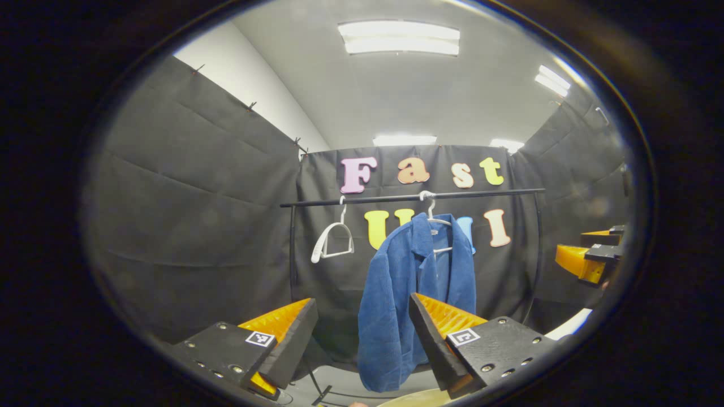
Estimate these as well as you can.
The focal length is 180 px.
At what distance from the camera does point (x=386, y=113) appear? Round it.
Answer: 265 centimetres.
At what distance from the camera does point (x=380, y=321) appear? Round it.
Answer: 32 centimetres.
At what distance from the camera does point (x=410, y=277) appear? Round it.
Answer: 39 centimetres.
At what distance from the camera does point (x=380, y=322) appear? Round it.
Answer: 32 centimetres.
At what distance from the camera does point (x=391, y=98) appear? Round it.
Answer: 229 centimetres.
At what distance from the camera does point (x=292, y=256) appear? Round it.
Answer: 60 centimetres.
